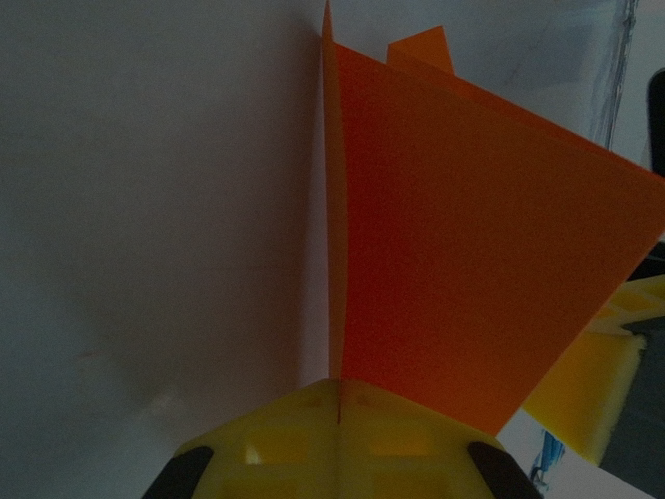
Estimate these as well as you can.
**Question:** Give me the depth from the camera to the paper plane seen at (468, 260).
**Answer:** ~10.3 cm

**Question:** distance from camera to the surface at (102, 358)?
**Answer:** ~7.8 cm

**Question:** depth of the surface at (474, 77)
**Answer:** ~16.3 cm

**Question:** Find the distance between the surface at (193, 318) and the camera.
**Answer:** ~9.2 cm

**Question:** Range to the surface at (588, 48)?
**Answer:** ~27.1 cm

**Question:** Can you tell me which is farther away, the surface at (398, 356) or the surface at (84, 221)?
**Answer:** The surface at (398, 356)

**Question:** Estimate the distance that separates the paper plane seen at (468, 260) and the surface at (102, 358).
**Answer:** ~8.4 cm

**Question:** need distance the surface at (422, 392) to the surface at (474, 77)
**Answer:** ~12.5 cm

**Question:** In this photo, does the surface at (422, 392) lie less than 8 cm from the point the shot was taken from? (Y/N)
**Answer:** N

